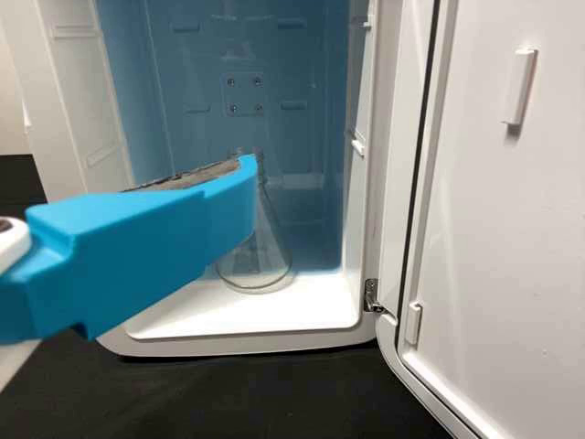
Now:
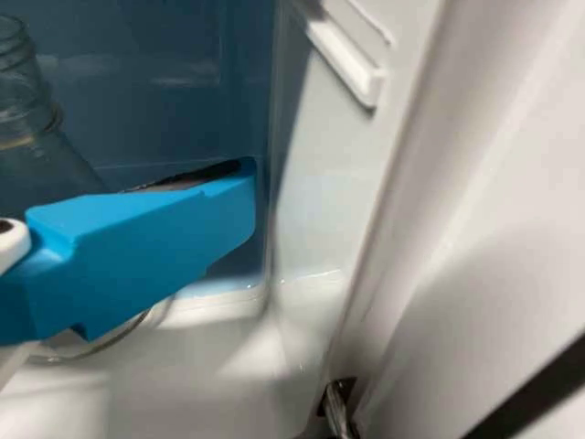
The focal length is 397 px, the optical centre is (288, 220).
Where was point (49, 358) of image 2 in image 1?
[236, 291]
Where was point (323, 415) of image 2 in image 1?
[363, 308]
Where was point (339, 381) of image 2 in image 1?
[367, 280]
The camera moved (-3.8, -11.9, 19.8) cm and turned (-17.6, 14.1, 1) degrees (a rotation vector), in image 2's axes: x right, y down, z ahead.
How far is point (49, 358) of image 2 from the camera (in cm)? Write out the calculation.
In image 1: (236, 291)
Lens distortion: small
With the camera's turn undone = (236, 291) rotated by (17.6, -14.1, -1) degrees = (131, 170)
Parallax in y = 170 - 358 = -188 px
Pixels from centre = 170 - 220 = -50 px
Depth = (focal length * move down - pixels from centre * move ahead) / parallax = (397 * (-11.9) - (-50) * 19.8) / (-188) = (-4724.3 - (-990)) / (-188) = -3734.3 / (-188) = 19.9 cm
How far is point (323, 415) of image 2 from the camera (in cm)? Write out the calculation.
In image 1: (363, 308)
Lens distortion: small
With the camera's turn undone = (363, 308) rotated by (17.6, -14.1, -1) degrees = (264, 183)
Parallax in y = 183 - 415 = -232 px
Pixels from centre = 183 - 220 = -37 px
Depth = (focal length * move down - pixels from centre * move ahead) / parallax = (397 * (-11.9) - (-37) * 19.8) / (-232) = (-4724.3 - (-732.6)) / (-232) = -3991.7 / (-232) = 17.2 cm
